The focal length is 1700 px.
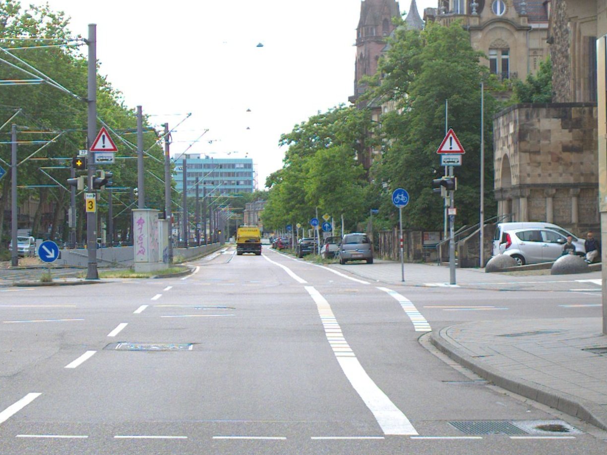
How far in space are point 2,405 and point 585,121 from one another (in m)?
60.0

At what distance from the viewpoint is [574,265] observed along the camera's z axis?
5526cm

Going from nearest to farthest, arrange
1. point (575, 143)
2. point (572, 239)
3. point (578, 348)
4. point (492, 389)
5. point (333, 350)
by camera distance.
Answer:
point (492, 389)
point (578, 348)
point (333, 350)
point (572, 239)
point (575, 143)

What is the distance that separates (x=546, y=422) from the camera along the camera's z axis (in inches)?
534

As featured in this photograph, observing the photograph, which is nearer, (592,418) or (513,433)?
(513,433)

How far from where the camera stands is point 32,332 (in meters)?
24.9

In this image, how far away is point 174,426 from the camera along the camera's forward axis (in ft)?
43.1

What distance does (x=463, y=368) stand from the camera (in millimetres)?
20123

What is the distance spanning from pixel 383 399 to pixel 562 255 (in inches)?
1943

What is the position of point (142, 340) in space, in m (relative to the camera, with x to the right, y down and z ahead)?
(-2.23, 1.55, 23.42)

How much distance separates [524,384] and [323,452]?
5.86 metres

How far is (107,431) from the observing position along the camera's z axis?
1260 cm

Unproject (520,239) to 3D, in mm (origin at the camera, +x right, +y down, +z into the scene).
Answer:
(8185, 450, 64361)

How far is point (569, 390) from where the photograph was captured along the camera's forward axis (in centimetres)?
1562

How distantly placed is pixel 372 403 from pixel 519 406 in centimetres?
130

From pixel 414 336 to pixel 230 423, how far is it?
11840mm

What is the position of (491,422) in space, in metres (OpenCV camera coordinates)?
(1.49, 1.53, 13.46)

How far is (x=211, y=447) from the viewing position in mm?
11738

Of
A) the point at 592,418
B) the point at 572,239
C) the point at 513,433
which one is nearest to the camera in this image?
the point at 513,433

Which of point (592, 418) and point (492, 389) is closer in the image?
point (592, 418)

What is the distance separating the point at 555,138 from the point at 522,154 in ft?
14.2

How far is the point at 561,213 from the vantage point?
238 feet

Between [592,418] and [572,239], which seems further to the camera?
[572,239]
